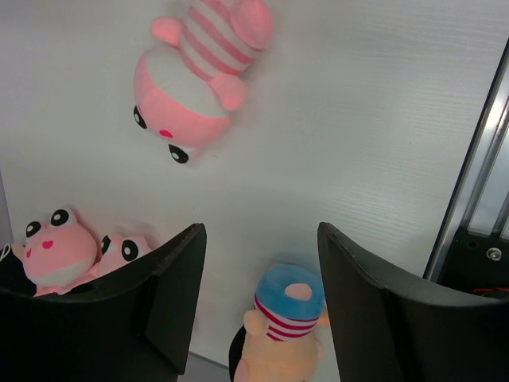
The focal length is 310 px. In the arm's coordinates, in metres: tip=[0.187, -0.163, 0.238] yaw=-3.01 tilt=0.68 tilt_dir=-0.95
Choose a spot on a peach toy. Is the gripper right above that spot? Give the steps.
Peach toy: at (290, 326)
Where the gripper would land: (334, 155)
Offset right in the image ≈ -0.027 m
Offset up in the image ≈ -0.183 m
Image right, in the arm's axes = (cos(yaw), sin(yaw)) = (cos(-3.01), sin(-3.01)) = (-0.991, -0.131)
Image up, in the arm's axes = (-sin(yaw), cos(yaw)) = (0.131, -0.991)
Move = offset right × image right + offset up × image up = -0.027 × (-0.991, -0.131) + (-0.183) × (0.131, -0.991) = (0.003, 0.185) m
New position = tip + move = (0.187, -0.163) + (0.003, 0.185) = (0.190, 0.022) m
Length of the move = √(0.003² + 0.185²) = 0.185 m
Lined up (within 0.02 m)? 0.185 ≥ 0.02, so no
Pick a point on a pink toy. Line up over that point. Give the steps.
Pink toy: at (200, 88)
Where the gripper would land: (334, 155)
Offset right in the image ≈ -0.123 m
Offset up in the image ≈ 0.072 m
Image right, in the arm's axes = (cos(yaw), sin(yaw)) = (cos(-3.01), sin(-3.01)) = (-0.991, -0.131)
Image up, in the arm's axes = (-sin(yaw), cos(yaw)) = (0.131, -0.991)
Move = offset right × image right + offset up × image up = -0.123 × (-0.991, -0.131) + 0.072 × (0.131, -0.991) = (0.131, -0.055) m
New position = tip + move = (0.187, -0.163) + (0.131, -0.055) = (0.318, -0.218) m
Length of the move = √(0.131² + (-0.055)²) = 0.142 m
Lined up already (within 0.02 m)? 0.142 ≥ 0.02, so no
